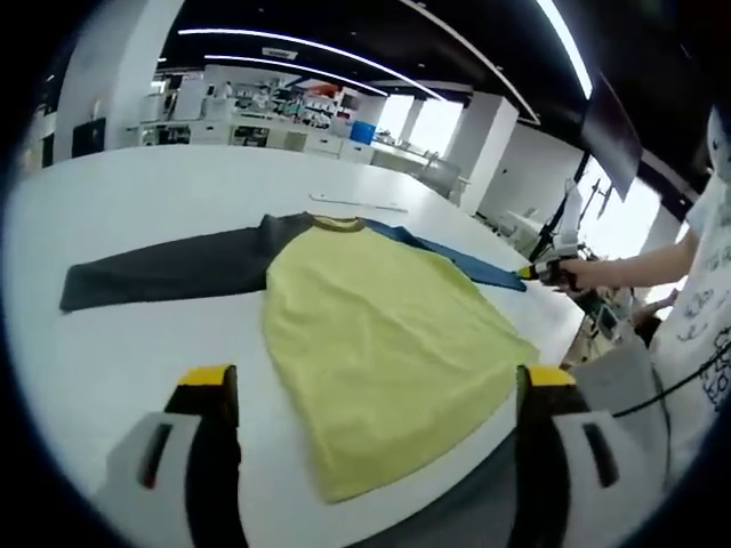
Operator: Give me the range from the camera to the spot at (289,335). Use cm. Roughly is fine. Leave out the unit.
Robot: 22
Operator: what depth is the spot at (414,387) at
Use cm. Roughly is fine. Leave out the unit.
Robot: 22
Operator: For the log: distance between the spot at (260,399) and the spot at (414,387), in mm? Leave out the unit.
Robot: 146
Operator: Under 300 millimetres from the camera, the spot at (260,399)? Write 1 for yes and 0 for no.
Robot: 1
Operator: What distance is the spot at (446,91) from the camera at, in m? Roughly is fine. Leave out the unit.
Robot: 4.73
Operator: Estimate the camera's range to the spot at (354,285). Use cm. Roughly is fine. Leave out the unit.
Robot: 32
